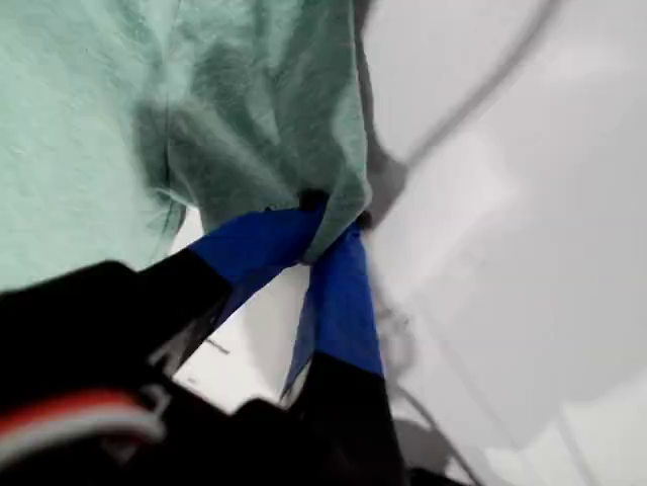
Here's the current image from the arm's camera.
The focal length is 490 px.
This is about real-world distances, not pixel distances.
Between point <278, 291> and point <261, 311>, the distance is 0.017 m.
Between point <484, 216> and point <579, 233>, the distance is 0.027 m.
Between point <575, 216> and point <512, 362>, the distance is 0.064 m.
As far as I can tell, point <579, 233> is 0.148 m from the camera.
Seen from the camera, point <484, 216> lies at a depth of 0.155 m.
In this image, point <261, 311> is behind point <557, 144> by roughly 0.087 m.
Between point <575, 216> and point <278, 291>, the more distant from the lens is point <278, 291>.
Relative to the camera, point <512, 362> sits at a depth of 0.183 m.
